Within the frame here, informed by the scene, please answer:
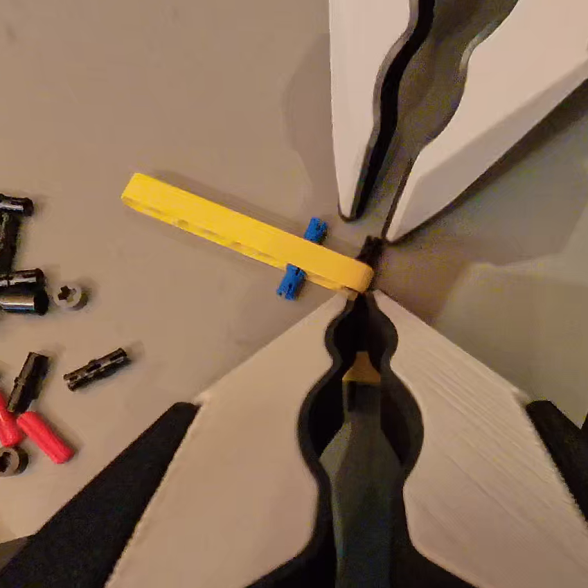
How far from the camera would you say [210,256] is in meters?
0.162

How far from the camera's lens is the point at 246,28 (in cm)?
18.2

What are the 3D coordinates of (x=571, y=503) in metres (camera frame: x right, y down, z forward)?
(0.039, 0.029, 0.070)

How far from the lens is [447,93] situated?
171 mm

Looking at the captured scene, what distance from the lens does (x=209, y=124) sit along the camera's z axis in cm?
17.4

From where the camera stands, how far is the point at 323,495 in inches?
3.00

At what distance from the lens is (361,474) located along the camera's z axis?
0.462ft

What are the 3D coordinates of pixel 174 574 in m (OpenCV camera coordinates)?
(-0.014, 0.035, 0.067)

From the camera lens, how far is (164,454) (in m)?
0.086

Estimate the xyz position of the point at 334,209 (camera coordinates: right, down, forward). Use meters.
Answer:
(0.013, -0.023, 0.163)

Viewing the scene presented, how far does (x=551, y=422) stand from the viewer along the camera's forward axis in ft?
0.278

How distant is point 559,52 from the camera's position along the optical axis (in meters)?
0.115
